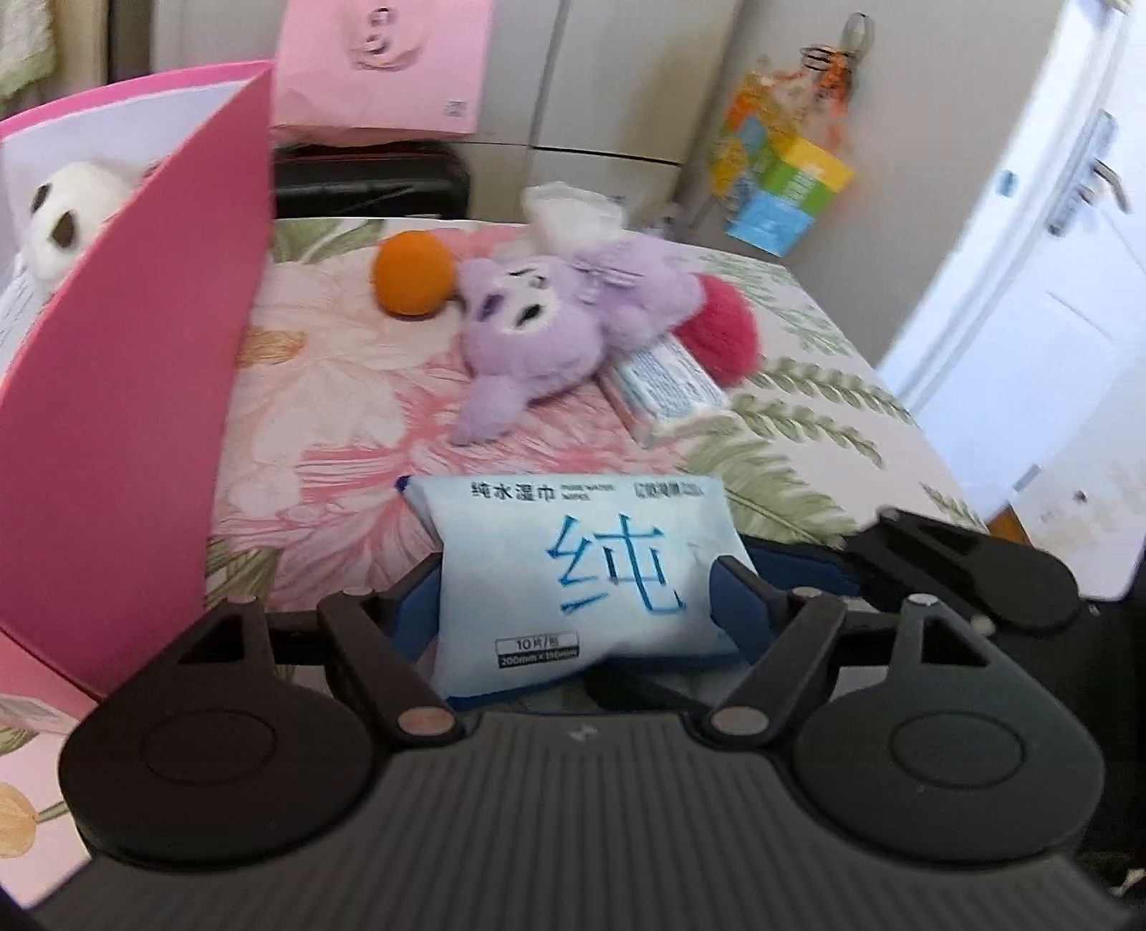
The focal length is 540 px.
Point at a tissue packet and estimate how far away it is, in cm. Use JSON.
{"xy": [667, 391], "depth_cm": 22.1}
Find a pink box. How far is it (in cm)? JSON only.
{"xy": [122, 402], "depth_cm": 8.7}
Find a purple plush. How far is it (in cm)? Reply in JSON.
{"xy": [552, 323], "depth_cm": 20.4}
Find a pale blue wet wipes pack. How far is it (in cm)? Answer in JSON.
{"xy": [574, 566], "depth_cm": 15.0}
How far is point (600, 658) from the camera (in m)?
0.145
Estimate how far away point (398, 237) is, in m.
0.228
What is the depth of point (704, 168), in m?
0.982
